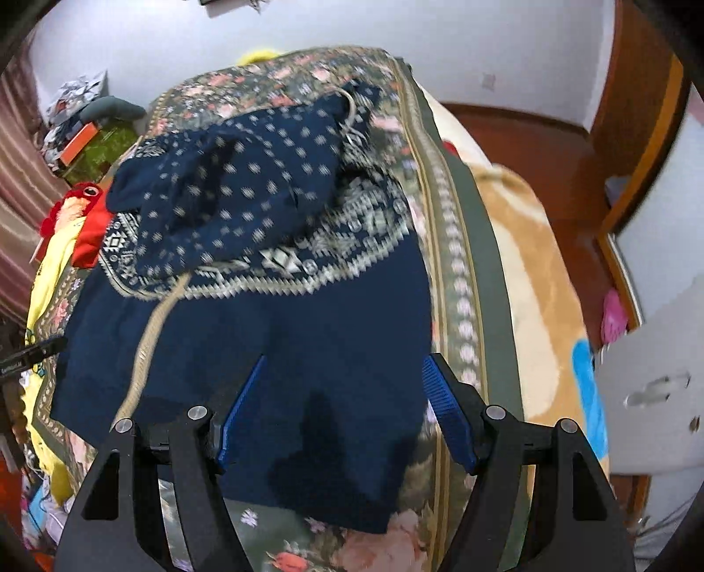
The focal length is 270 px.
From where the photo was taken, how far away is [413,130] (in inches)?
15.43

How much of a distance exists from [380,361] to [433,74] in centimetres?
158.9

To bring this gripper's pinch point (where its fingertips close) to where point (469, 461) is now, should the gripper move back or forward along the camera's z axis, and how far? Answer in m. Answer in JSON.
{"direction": "back", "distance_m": 0.070}

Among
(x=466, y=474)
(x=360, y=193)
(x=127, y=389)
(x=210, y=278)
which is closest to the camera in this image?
(x=466, y=474)

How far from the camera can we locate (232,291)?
0.670 feet

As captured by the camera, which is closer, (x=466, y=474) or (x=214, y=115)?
(x=466, y=474)

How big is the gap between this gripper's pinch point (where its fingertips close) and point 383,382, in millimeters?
51

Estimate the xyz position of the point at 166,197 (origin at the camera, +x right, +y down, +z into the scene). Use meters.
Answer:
(-0.222, -0.117, 0.274)

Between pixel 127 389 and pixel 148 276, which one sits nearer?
pixel 127 389

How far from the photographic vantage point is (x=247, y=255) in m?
0.224

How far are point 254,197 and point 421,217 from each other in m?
0.164

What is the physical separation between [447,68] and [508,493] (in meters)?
1.675

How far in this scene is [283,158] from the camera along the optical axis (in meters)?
0.266

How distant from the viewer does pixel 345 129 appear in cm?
28.0

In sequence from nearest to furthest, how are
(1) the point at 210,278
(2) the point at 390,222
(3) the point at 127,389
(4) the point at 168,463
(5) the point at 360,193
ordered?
(4) the point at 168,463 < (3) the point at 127,389 < (1) the point at 210,278 < (2) the point at 390,222 < (5) the point at 360,193

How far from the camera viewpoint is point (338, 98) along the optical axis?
28.9cm

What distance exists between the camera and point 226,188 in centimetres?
24.4

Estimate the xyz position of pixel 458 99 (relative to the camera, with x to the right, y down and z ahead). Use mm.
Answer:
(675, -1117, 1188)

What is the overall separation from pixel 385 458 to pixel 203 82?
89.8 cm

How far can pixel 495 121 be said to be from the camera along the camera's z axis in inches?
47.10

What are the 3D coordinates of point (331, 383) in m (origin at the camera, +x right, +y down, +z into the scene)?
(-0.008, 0.059, 0.166)

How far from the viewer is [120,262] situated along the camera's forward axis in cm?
27.3

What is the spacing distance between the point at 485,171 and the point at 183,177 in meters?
0.322

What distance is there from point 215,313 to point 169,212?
0.130m

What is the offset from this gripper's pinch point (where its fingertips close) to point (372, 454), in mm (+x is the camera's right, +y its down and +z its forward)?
(16, 59, 7)

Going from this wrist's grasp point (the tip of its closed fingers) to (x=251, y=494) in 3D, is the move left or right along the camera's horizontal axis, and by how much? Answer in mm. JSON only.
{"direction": "left", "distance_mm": 52}

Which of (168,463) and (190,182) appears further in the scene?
(190,182)
